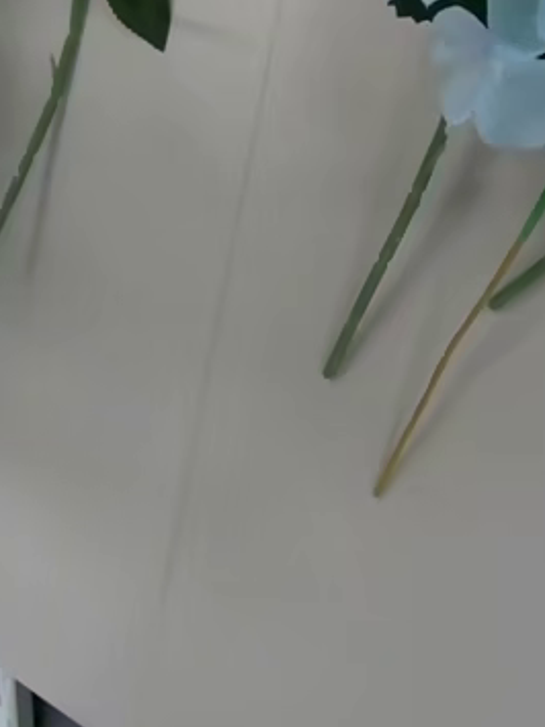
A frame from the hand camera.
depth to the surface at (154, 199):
39.1 centimeters
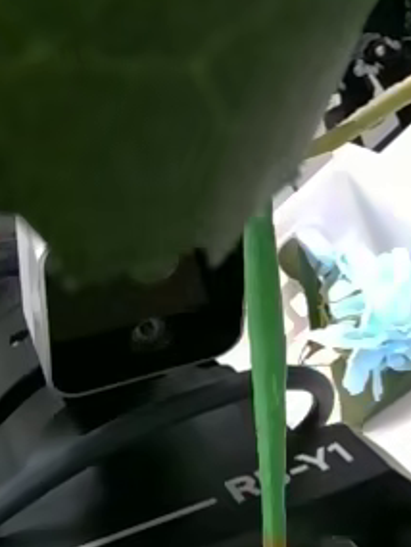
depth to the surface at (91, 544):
15.7 centimeters
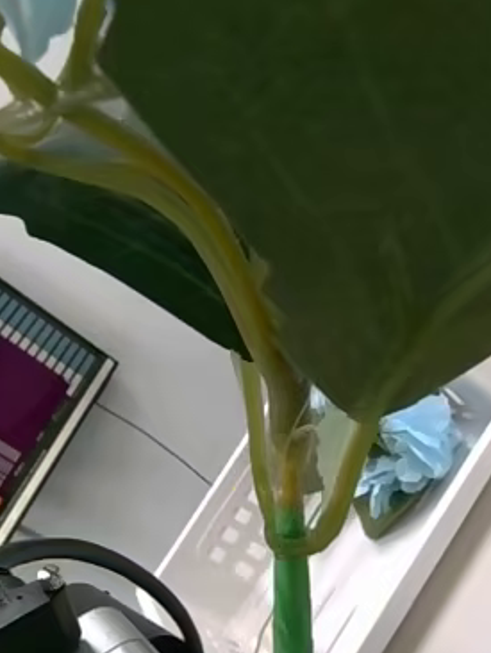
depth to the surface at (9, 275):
210.2 centimeters
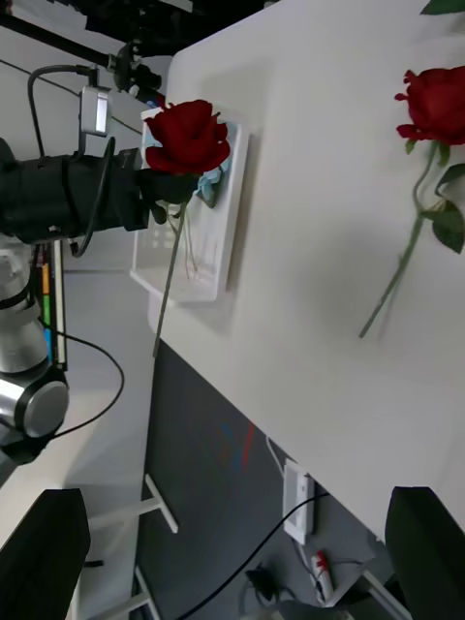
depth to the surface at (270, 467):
184.4 centimeters
